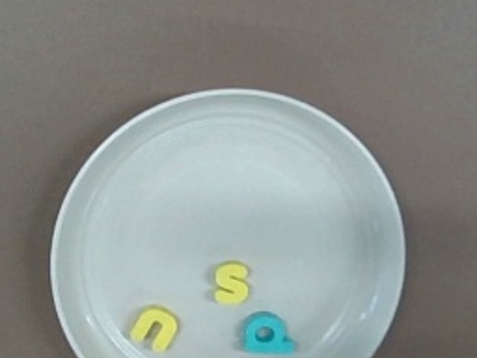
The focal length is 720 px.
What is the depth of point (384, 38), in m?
0.410
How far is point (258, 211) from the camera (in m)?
0.416
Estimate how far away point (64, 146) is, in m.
0.394
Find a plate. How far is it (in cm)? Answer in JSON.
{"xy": [228, 243], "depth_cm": 41.8}
